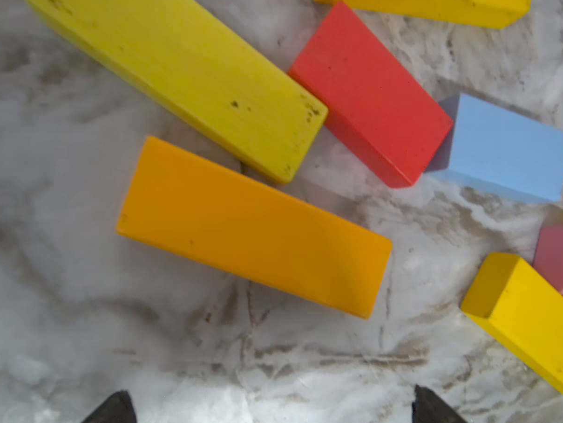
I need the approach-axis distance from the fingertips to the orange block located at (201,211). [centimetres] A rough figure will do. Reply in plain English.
The orange block located at (201,211): 3 cm.
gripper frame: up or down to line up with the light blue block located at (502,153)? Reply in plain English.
For pointing at the light blue block located at (502,153), the required vertical shift in the gripper frame is up.
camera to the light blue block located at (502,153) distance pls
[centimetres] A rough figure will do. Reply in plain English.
The camera is 13 cm from the light blue block located at (502,153).
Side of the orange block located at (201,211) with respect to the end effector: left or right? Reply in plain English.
The orange block located at (201,211)? left.
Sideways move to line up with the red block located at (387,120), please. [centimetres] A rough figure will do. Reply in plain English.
Probably 4 cm right.
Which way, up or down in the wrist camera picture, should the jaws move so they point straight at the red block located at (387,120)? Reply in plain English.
Go up.
